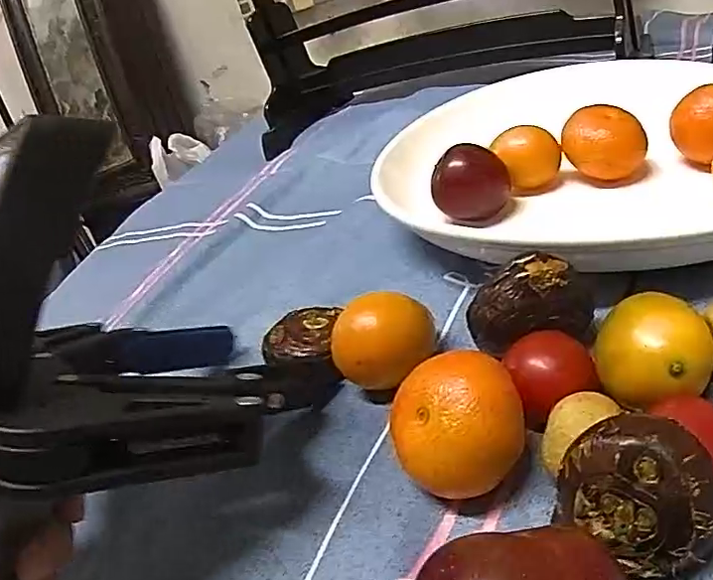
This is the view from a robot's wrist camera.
camera-to-pixel x=467, y=550 distance - 9.7 centimeters
further back: pixel x=180, y=543 or pixel x=627, y=532 - pixel x=180, y=543
which nearer pixel x=573, y=263 vs pixel x=403, y=533 - pixel x=403, y=533
pixel x=160, y=520 observed depth - 22.5 centimeters
real distance pixel x=160, y=520 to pixel x=180, y=543 - 2.0 centimeters
pixel x=318, y=467 z distance from camera - 21.2 centimeters
